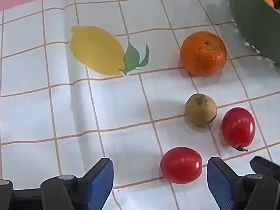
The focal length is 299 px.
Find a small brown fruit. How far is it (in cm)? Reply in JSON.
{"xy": [200, 109], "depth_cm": 25.0}
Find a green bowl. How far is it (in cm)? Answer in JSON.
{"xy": [278, 42], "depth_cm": 26.8}
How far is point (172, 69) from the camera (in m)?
0.291
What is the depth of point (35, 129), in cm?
23.6
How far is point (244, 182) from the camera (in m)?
0.105
